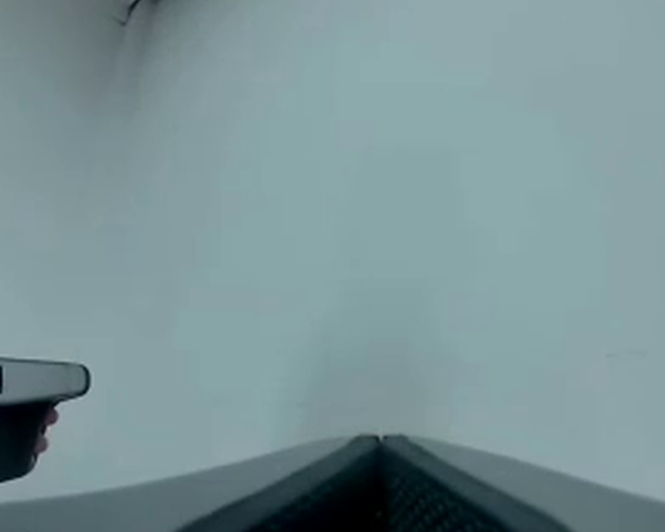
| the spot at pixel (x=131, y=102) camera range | 147 cm |
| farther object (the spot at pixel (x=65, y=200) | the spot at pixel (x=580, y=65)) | The spot at pixel (x=65, y=200) |
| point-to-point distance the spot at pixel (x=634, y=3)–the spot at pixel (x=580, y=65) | 17 cm |
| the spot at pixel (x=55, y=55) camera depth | 138 cm |
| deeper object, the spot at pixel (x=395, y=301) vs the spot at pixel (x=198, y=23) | The spot at pixel (x=198, y=23) |
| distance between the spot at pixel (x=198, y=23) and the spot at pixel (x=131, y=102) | 46 cm |
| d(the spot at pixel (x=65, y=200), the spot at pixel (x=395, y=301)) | 147 cm |
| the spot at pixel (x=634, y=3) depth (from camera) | 44 cm |
